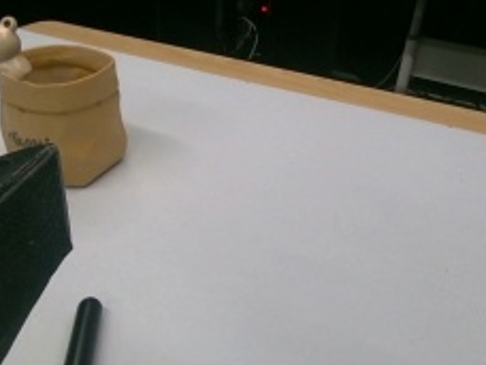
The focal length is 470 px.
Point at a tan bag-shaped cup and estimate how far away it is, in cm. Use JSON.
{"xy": [58, 103], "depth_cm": 28.0}
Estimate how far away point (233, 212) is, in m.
0.301
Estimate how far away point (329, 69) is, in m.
1.722
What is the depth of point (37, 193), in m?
0.077
